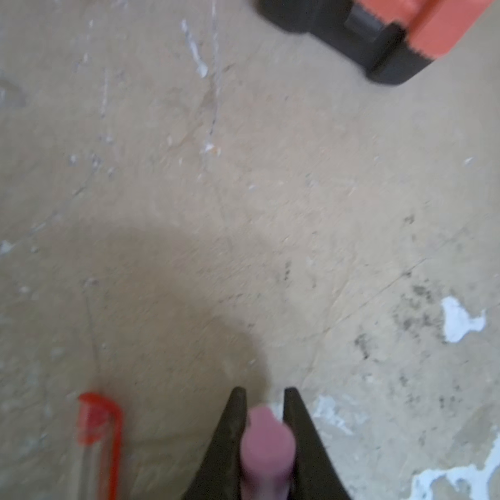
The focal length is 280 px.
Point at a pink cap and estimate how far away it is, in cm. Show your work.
Pixel: (266, 446)
Edges: (239, 452), (296, 452)
Apparent span = 296 − 239 = 57 px
Real span ≈ 1.3 cm
Distance from the camera = focal length × real span / apparent span = 280 × 1.3 / 57 = 6.4 cm
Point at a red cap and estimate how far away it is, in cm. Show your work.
Pixel: (99, 415)
Edges: (75, 445), (121, 448)
Apparent span = √((121 − 75)² + (448 − 445)²) = 46 px
Real span ≈ 1.3 cm
Distance from the camera = focal length × real span / apparent span = 280 × 1.3 / 46 = 7.9 cm
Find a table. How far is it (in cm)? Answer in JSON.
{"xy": [168, 173], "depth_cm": 10.9}
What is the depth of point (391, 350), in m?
0.13
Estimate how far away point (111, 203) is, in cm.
10.1
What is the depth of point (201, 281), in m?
0.11
